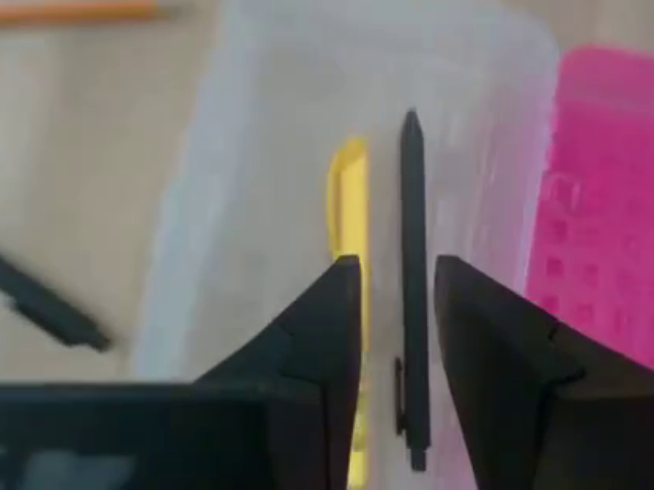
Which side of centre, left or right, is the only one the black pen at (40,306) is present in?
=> left
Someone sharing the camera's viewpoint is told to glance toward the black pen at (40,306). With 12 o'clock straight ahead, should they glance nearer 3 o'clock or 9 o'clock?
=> 9 o'clock
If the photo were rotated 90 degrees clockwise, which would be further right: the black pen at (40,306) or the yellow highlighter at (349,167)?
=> the yellow highlighter
